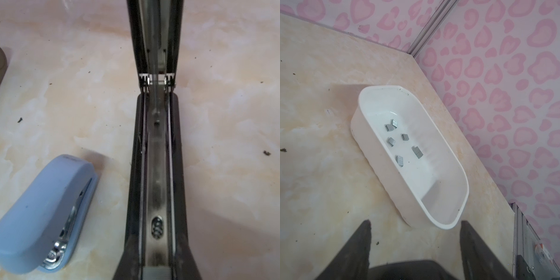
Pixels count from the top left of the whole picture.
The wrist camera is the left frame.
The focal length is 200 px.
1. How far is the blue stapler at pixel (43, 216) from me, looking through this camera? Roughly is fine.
0.10 m
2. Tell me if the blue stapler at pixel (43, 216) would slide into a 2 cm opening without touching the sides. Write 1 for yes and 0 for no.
0
